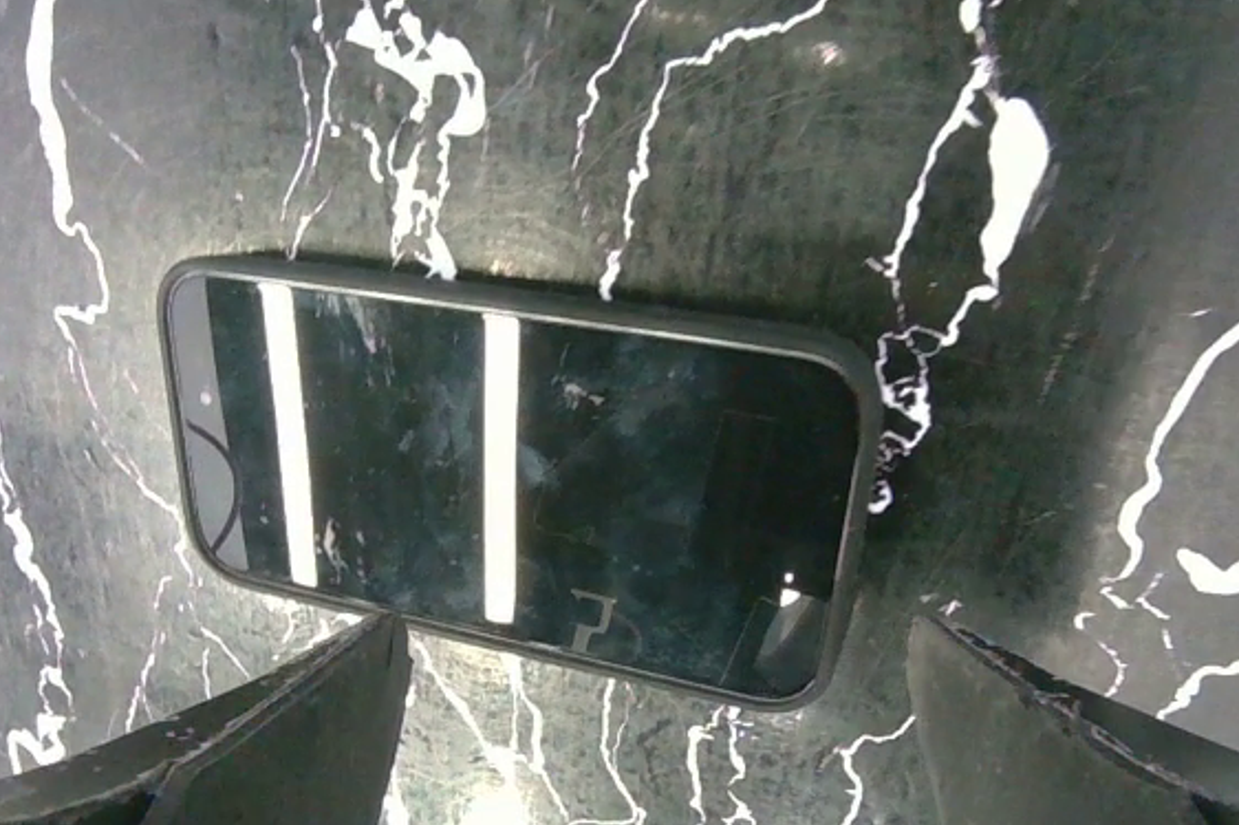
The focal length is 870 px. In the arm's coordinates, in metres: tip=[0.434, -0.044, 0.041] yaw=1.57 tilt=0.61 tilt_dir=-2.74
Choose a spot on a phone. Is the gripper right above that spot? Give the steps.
Phone: pixel (609, 490)
Where the gripper would land: (684, 584)
Gap right in the image: about -0.015 m
Gap up in the image: about 0.017 m
Image right, in the arm's axes = (cos(yaw), sin(yaw)) = (cos(1.57), sin(1.57)) = (0.001, 1.000)
Image up, in the arm's axes = (-sin(yaw), cos(yaw)) = (-1.000, 0.001)
Move = gap right * image right + gap up * image up = -0.015 * (0.001, 1.000) + 0.017 * (-1.000, 0.001) = (-0.017, -0.015) m
Goal = tip + move = (0.434, -0.044) + (-0.017, -0.015) = (0.417, -0.059) m
Distance to move = sqrt((-0.017)^2 + (-0.015)^2) = 0.023 m
Lined up (within 0.02 m)? 0.023 >= 0.02, so no
